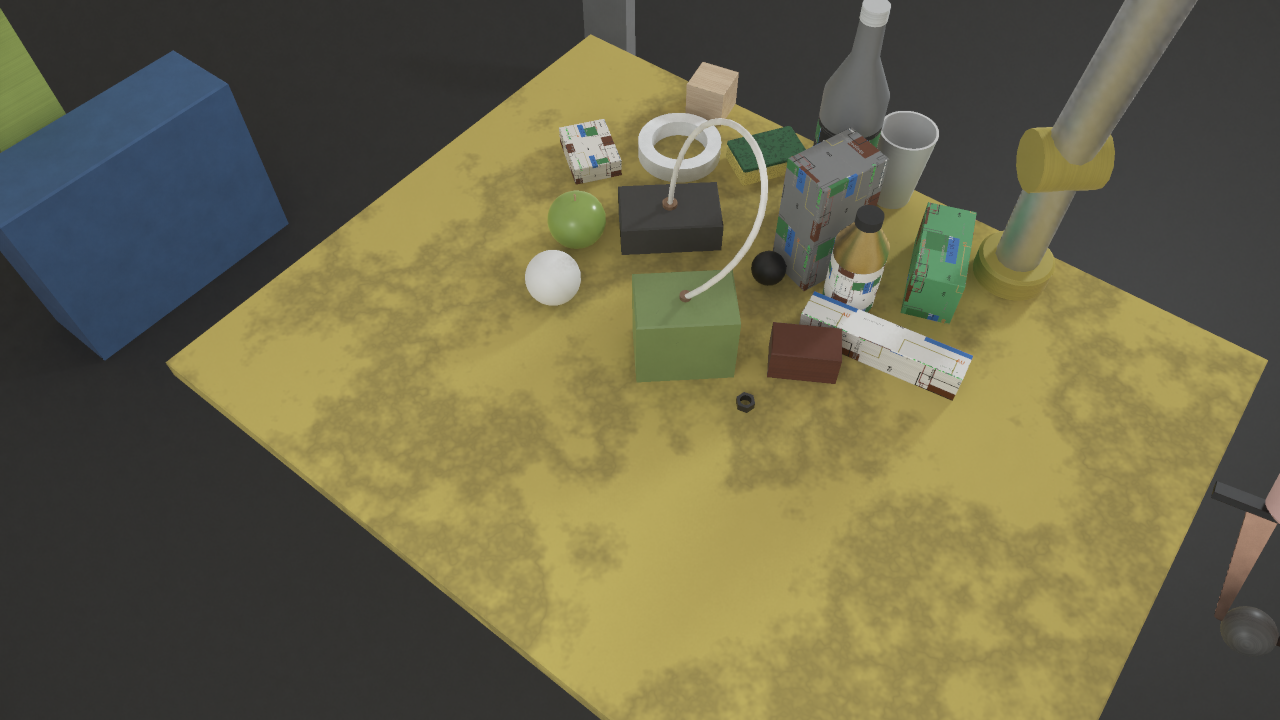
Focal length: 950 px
distance from the box at (x=890, y=346) to the nut at (x=743, y=406) (m)? Answer: ~0.179 m.
What distance is the ball at (x=552, y=277) from the camera at (m)? Answer: ~1.109 m.
What's the distance from my viewpoint to the box at (x=890, y=346) (m)? Answer: ~1.070 m.
Calculate the distance from the block at (x=804, y=353) to the ball at (x=552, y=277). (in m) Answer: ~0.302 m.
Identify whichever of the block at (x=804, y=353) and the spot at pixel (x=99, y=633) lies farther from the camera. Answer: The spot at pixel (x=99, y=633).
